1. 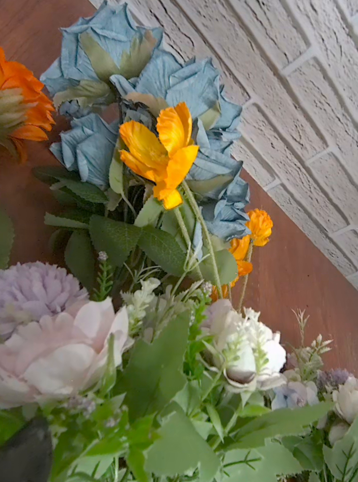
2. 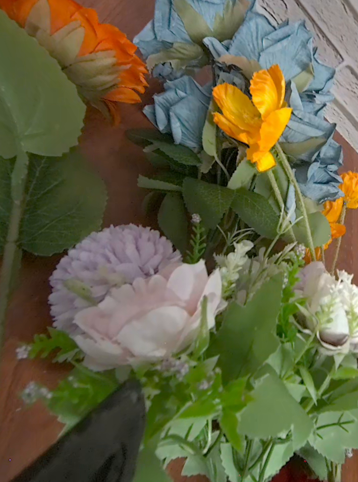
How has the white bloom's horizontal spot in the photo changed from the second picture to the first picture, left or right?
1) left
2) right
1
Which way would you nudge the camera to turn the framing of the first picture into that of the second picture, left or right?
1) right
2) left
2
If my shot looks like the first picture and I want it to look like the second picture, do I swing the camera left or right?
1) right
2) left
2
